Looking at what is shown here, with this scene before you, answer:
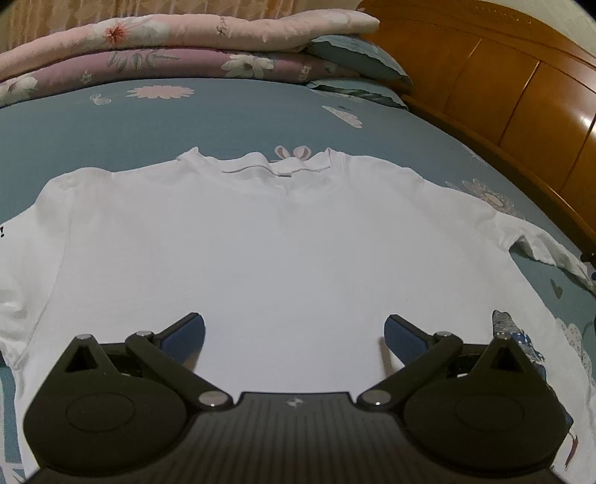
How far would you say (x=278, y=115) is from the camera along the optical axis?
456 mm

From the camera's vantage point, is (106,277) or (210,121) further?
(210,121)

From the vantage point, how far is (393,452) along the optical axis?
4.3cm

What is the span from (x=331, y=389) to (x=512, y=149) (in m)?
0.93

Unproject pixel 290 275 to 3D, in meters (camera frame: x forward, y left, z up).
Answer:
(0.181, 0.003, -0.016)

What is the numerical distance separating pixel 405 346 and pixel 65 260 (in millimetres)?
207

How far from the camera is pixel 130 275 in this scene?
0.485ft

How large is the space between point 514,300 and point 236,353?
0.27 metres

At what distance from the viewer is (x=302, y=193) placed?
26.2cm

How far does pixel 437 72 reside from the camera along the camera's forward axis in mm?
823

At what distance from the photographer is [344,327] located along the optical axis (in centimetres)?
16.0

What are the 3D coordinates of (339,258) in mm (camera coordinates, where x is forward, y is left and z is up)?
(205, -32, -5)

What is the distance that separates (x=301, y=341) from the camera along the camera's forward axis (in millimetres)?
146

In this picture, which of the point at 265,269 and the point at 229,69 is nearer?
the point at 265,269

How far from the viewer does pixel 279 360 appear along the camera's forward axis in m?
0.14

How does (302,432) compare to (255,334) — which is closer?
(302,432)

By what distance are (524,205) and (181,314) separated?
2.514 ft

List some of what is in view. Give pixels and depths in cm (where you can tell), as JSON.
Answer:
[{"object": "shirt", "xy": [283, 253], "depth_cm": 19.5}, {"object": "bed", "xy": [231, 119], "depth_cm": 39.2}, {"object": "headboard", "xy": [521, 93]}]
